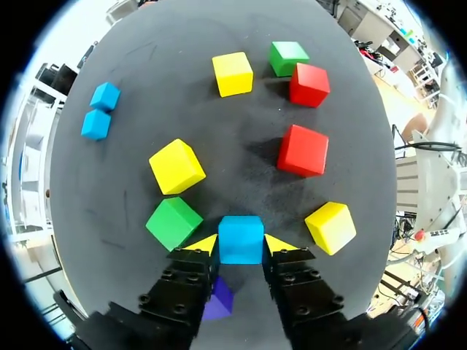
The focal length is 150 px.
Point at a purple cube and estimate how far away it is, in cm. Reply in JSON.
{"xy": [216, 299], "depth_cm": 9.3}
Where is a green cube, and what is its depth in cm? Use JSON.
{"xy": [173, 223], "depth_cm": 9.8}
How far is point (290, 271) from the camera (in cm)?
6.6
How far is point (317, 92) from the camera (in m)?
0.104
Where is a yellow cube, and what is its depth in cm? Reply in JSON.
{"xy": [176, 165], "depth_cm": 9.9}
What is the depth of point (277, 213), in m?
0.125
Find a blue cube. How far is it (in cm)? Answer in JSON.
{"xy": [241, 239], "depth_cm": 9.5}
